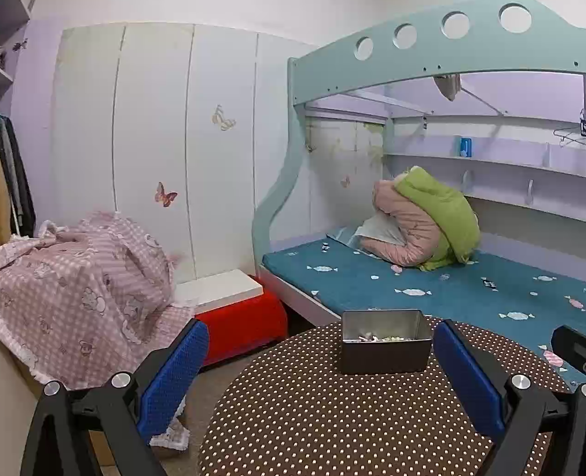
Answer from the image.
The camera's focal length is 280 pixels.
[request] What is the depth value of the spot at pixel (x=271, y=83)? Answer in m. Return JSON.
[reply] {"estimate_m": 1.51}
[request] What is the depth value of the spot at pixel (x=124, y=205)? Answer in m. Return JSON.
[reply] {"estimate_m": 1.25}
[request] What is the depth value of the spot at pixel (x=98, y=212)? Answer in m. Return JSON.
[reply] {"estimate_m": 1.09}
[request] What is the depth value of the spot at pixel (x=156, y=208)? Answer in m. Return JSON.
[reply] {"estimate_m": 1.35}
[request] What is the depth value of the spot at pixel (x=232, y=337)? Answer in m. Return JSON.
[reply] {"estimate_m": 1.33}
[request] What is the depth value of the spot at pixel (x=476, y=293)? Answer in m. Return JSON.
[reply] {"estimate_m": 1.11}
[request] How far from the spot at pixel (x=156, y=208) is the spot at pixel (x=124, y=205)? Answer in m. Return JSON.
[reply] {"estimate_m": 0.17}
[request] Would you say the spot at pixel (x=168, y=127) lies more than 3 m from where the camera is? Return JSON.
[reply] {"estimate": false}
